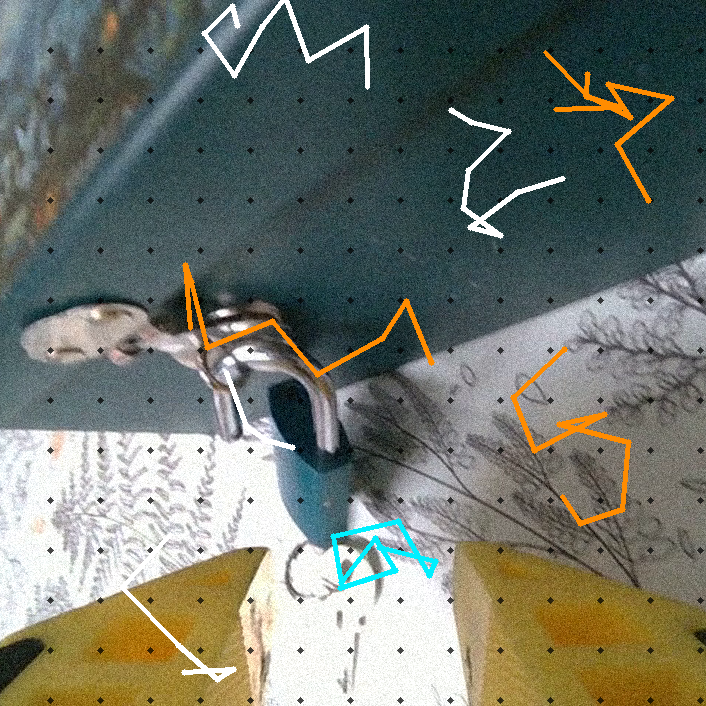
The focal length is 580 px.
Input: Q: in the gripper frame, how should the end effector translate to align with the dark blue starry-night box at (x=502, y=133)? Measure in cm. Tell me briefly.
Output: Shift 1.2 centimetres right and 6.8 centimetres up.
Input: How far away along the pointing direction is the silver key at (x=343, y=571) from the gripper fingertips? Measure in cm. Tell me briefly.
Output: The silver key at (x=343, y=571) is 2.3 centimetres ahead.
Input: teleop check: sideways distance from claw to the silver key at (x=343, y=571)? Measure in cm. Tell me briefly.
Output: Roughly 0.4 centimetres left.
